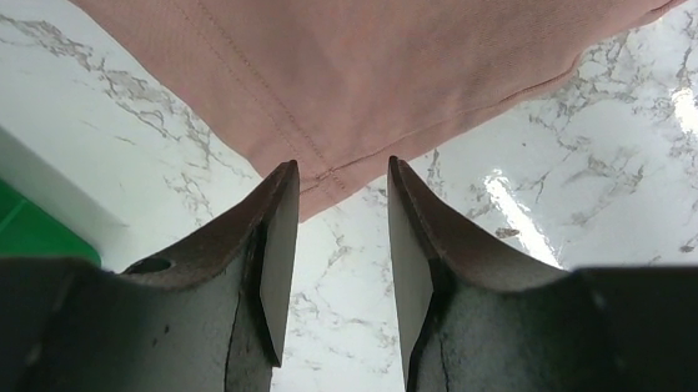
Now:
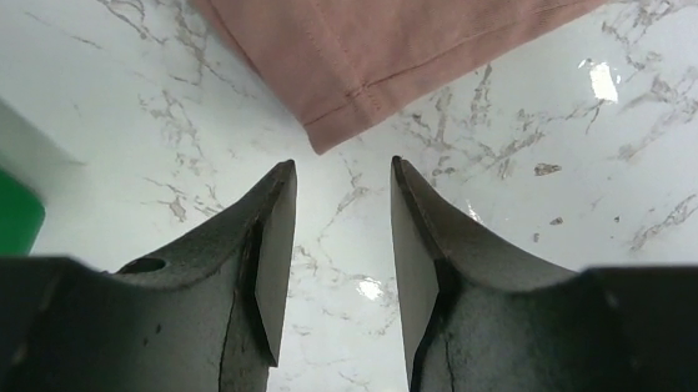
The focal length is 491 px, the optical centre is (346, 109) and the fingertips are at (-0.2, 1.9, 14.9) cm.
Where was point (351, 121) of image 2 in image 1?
[324, 197]
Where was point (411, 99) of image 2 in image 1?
[371, 178]
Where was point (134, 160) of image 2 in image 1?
[164, 223]
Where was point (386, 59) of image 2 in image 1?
[345, 150]
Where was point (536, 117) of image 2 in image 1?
[486, 190]
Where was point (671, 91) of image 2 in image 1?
[608, 168]
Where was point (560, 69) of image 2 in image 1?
[499, 152]
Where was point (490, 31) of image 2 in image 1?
[425, 128]
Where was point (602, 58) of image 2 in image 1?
[535, 142]
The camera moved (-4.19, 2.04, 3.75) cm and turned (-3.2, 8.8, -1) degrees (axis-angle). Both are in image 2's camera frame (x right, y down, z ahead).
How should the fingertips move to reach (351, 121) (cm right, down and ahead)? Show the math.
In image 1: (324, 197)
Lens distortion: small
With the camera's turn undone = (324, 197) rotated by (3.2, -8.8, 1) degrees = (246, 169)
Parallax in x = 246 - 351 = -105 px
Pixels from centre = 246 - 346 = -100 px
Depth = (focal length · move right - pixels from centre · move ahead) / parallax = (491 · (-4.19) - (-100) · 3.75) / (-105) = (-2057.29 - (-375)) / (-105) = -1682.29 / (-105) = 16.0 cm
Right of the camera = (x - centre x) · depth / focal length = (351 - 346) · 16.0 / 491 = 0.2 cm
Down from the camera = (y - centre y) · depth / focal length = (121 - 109) · 16.0 / 491 = 0.4 cm
Offset = (right, down, depth) - fingertips = (0.2, 0.4, 16.0) - (-0.2, 1.9, 14.9) = (0.4, -1.5, 1.1) cm
Between the fingers? no
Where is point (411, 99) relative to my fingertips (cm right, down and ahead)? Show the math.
In image 1: (371, 178)
Lens distortion: small
With the camera's turn undone = (371, 178) rotated by (3.2, -8.8, 1) degrees = (294, 150)
Parallax in x = 294 - 411 = -117 px
Pixels from centre = 294 - 346 = -52 px
Depth = (focal length · move right - pixels from centre · move ahead) / parallax = (491 · (-4.19) - (-52) · 3.75) / (-117) = (-2057.29 - (-195)) / (-117) = -1862.29 / (-117) = 15.9 cm
Right of the camera = (x - centre x) · depth / focal length = (411 - 346) · 15.9 / 491 = 2.1 cm
Down from the camera = (y - centre y) · depth / focal length = (99 - 109) · 15.9 / 491 = -0.3 cm
Offset = (right, down, depth) - fingertips = (2.1, -0.3, 15.9) - (-0.2, 1.9, 14.9) = (2.3, -2.2, 1.0) cm
Between the fingers? no
